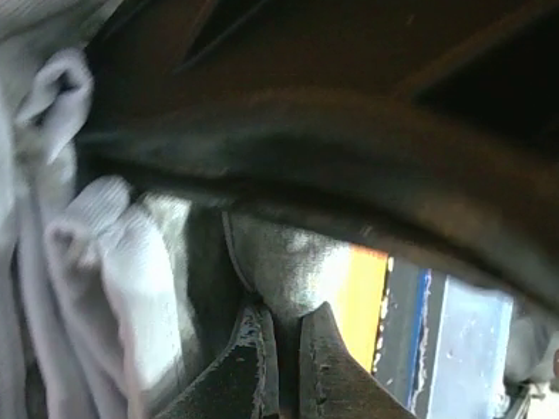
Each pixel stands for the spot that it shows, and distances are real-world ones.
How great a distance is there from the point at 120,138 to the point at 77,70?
0.017 meters

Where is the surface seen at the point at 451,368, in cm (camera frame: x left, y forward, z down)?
(-13.5, 47.3, 12.5)

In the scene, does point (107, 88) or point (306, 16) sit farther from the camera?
point (107, 88)

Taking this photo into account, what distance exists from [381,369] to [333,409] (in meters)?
0.255

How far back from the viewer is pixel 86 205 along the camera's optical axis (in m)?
0.095

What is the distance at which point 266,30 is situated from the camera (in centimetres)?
7.6

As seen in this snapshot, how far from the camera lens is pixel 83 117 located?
0.097 metres

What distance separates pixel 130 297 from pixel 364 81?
51mm

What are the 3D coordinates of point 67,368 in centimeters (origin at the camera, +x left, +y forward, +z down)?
(3.3, 9.7, 2.5)

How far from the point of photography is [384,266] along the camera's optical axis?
0.306 m

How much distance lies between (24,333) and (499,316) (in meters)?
0.666

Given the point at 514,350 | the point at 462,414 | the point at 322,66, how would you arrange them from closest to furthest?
the point at 322,66 → the point at 462,414 → the point at 514,350

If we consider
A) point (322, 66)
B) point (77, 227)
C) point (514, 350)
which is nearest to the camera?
point (322, 66)

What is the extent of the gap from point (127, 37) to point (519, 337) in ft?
2.954

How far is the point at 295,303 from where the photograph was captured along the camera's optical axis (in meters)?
0.122

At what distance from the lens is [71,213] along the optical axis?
0.094 meters

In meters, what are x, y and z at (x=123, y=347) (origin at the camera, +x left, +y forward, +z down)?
(0.025, 0.096, 0.022)

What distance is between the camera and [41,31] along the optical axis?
98 millimetres

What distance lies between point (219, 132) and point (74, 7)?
4.6cm

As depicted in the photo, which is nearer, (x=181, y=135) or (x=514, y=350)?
(x=181, y=135)

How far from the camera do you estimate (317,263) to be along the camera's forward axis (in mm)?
120

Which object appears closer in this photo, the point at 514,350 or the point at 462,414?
the point at 462,414

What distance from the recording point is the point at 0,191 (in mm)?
91
